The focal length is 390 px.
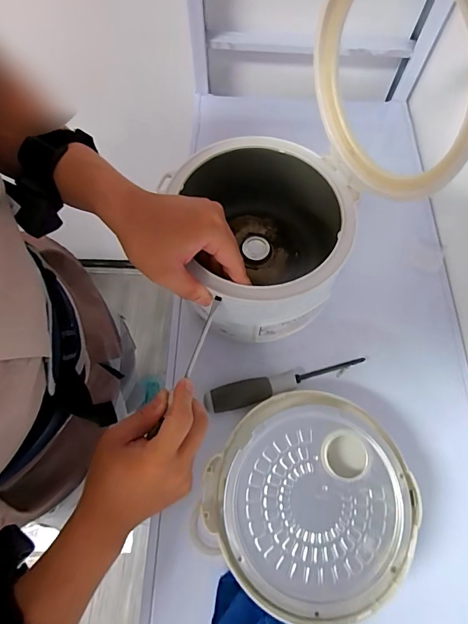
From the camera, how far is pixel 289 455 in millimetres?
436

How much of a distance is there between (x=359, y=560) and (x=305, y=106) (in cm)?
67.9

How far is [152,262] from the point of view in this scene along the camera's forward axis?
337mm

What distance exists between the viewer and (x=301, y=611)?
405mm

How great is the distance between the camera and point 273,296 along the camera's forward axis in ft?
1.215

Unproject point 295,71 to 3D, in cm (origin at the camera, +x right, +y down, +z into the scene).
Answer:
(11.8, -46.6, 69.5)

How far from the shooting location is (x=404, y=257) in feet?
1.855

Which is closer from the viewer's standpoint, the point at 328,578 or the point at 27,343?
the point at 27,343

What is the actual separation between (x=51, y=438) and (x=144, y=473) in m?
0.204

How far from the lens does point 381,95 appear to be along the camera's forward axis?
2.394 feet

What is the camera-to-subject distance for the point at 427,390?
20.44 inches

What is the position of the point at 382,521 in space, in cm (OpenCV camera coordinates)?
(15.3, 20.9, 42.1)

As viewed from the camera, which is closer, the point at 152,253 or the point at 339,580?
the point at 152,253

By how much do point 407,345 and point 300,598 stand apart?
31.2 centimetres

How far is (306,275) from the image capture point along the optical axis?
376mm

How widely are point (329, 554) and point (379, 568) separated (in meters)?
0.049

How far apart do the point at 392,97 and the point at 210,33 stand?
360 mm

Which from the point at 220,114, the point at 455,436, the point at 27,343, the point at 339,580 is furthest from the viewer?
the point at 220,114

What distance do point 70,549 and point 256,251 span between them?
34.2cm

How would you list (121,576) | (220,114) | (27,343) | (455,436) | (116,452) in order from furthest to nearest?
(121,576), (220,114), (455,436), (116,452), (27,343)

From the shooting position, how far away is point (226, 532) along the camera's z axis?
1.387ft

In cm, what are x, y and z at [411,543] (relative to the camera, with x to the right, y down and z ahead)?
(17.8, 22.6, 41.2)

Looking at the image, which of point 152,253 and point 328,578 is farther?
point 328,578
